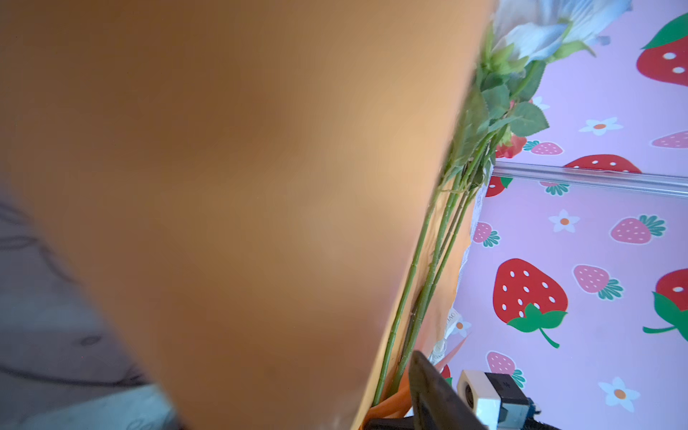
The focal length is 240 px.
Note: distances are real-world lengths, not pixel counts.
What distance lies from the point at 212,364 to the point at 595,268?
89.9cm

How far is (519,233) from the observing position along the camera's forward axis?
718mm

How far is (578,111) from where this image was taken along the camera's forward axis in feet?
1.569

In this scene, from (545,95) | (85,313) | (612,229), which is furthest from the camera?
(612,229)

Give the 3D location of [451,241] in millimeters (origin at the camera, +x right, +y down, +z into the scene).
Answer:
(149, 20, 306)

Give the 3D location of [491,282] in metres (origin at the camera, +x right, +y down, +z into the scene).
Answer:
(0.476, 0.162, 0.727)

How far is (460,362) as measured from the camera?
72.4cm

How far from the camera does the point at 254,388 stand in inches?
3.89

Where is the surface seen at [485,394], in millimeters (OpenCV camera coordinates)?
(130, 136, 205)

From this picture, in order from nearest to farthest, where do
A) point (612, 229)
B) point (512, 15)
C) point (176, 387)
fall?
point (176, 387) → point (512, 15) → point (612, 229)

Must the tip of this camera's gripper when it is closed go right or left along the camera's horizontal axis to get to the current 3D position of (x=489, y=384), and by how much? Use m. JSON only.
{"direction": "right", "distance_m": 0.141}

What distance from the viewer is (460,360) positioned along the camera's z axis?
72.3 cm

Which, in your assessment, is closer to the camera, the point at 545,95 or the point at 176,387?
the point at 176,387

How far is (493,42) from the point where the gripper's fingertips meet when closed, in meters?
0.273

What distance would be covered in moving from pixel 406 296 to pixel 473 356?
2.143 ft

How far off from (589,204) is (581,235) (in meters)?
0.084

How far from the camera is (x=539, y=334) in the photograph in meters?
0.646

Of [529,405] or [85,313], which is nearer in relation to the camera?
[85,313]

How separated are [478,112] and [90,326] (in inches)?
10.33

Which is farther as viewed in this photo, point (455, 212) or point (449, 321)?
point (449, 321)

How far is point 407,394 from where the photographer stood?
0.857ft

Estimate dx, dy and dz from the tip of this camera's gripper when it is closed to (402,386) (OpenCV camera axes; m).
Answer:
(0.083, 0.129, 0.193)

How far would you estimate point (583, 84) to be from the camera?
42.3 cm

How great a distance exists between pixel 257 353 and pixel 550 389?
85.1 cm

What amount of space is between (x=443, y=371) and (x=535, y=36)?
2.629ft

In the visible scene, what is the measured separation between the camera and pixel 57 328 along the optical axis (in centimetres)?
4.9

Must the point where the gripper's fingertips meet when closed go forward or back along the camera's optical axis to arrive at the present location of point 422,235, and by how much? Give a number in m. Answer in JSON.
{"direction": "forward", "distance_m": 0.140}
